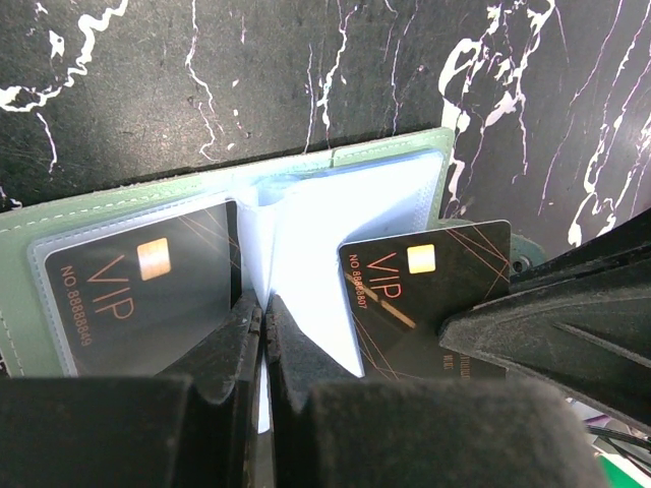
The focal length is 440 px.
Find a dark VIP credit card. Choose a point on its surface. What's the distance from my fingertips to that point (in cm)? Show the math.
Where the fingertips would meet: at (261, 300), depth ≈ 14.9 cm
Dark VIP credit card: at (418, 277), depth ≈ 15.0 cm
Forward = object depth − fingertip depth = 15.0 − 14.9 = 0.1 cm
Right of the fingertips ≈ 5.4 cm
Down from the fingertips ≈ -0.8 cm
Straight-line distance = √(forward² + right² + down²) = √(0.1² + 5.4² + (-0.8)²) = 5.5 cm
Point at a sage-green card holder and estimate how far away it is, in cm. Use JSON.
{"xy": [110, 269], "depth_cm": 11.6}
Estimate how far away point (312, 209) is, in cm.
14.0
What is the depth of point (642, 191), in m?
0.302
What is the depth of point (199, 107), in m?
0.114
